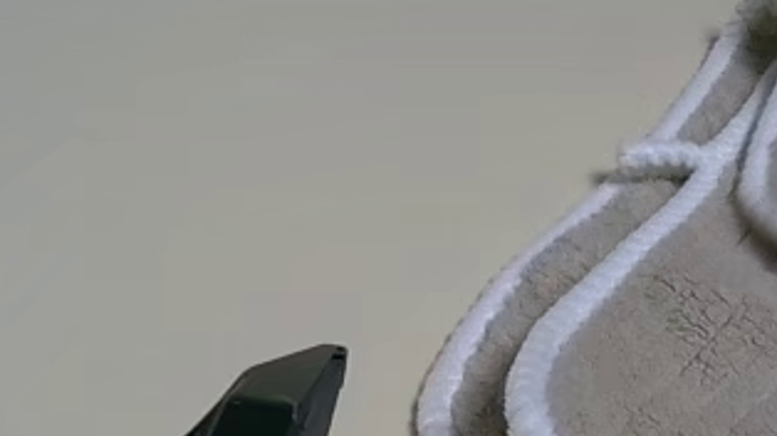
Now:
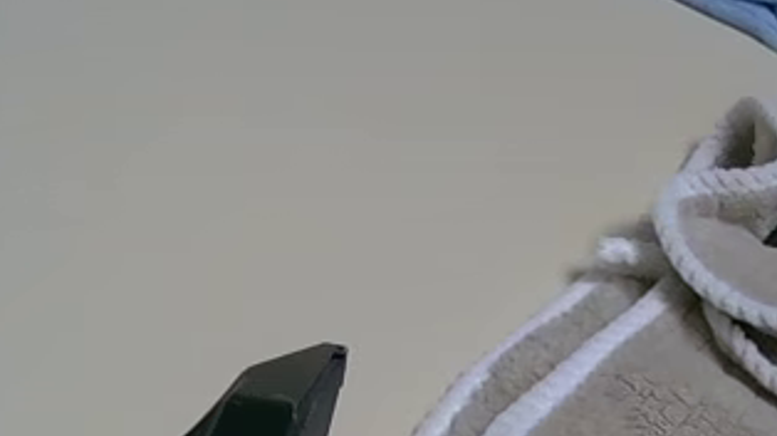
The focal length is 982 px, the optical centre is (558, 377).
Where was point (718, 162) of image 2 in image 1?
[743, 56]
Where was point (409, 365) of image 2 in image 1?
[438, 272]
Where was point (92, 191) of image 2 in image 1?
[93, 97]
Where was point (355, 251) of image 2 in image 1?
[373, 155]
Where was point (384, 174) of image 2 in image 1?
[398, 74]
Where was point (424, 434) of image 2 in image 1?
[460, 342]
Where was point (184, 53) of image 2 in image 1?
out of view
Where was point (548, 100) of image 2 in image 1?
out of view
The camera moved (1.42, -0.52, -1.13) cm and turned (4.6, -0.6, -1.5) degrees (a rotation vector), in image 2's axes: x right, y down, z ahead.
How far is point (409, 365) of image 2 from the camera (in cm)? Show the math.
In image 1: (438, 272)
Lens distortion: small
With the camera's turn undone = (438, 272) rotated by (-4.6, 0.6, 1.5) degrees = (451, 348)
Shift in x = 451 - 409 = 42 px
Pixels from centre = 451 - 558 = -107 px
Depth = (focal length * move right - pixels from centre * move ahead) / shift = (982 * 1.42 - (-107) * (-1.13)) / 42 = (1394.44 - 120.91) / 42 = 1273.53 / 42 = 30.3 cm
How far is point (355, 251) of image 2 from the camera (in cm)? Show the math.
In image 1: (373, 155)
Lens distortion: small
With the camera's turn undone = (373, 155) rotated by (-4.6, 0.6, 1.5) degrees = (391, 232)
Shift in x = 391 - 355 = 36 px
Pixels from centre = 391 - 558 = -167 px
Depth = (focal length * move right - pixels from centre * move ahead) / shift = (982 * 1.42 - (-167) * (-1.13)) / 36 = (1394.44 - 188.71) / 36 = 1205.73 / 36 = 33.5 cm
